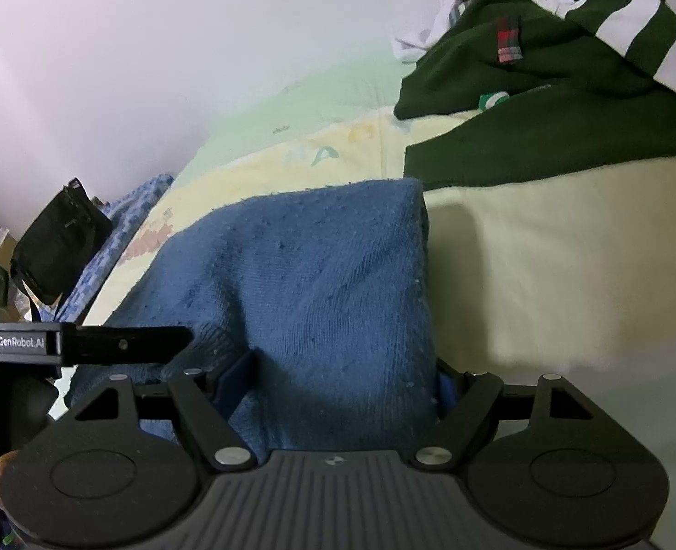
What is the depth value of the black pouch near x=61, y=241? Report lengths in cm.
I'd estimate 51.8 cm.
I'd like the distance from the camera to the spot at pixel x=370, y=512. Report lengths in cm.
Its depth is about 4.2 cm.
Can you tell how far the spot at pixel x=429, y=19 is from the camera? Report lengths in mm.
Its depth is about 418 mm.
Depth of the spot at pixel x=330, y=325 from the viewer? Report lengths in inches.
About 4.4 in from the camera.
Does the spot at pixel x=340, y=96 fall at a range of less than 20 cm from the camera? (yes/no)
No.
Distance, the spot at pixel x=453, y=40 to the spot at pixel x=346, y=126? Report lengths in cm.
Roughly 15.9 cm.
